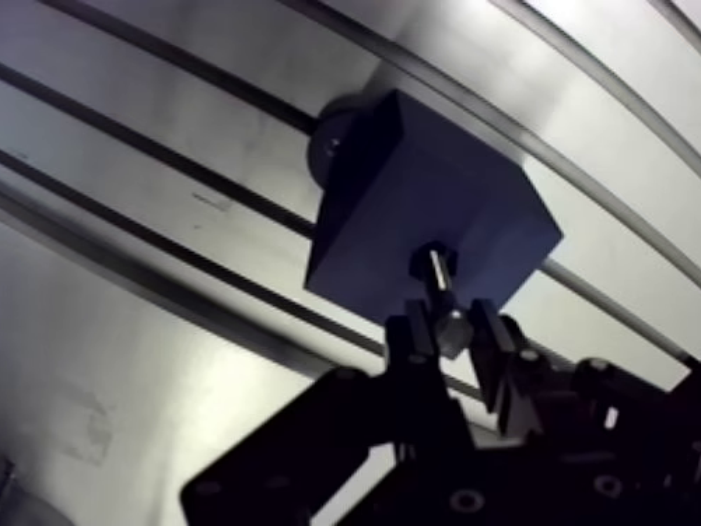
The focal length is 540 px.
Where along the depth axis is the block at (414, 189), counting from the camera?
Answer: 18.8 cm
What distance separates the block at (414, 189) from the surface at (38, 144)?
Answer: 21.0 cm
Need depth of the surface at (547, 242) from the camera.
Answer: 19.7 cm
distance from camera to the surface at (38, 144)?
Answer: 25.5 cm
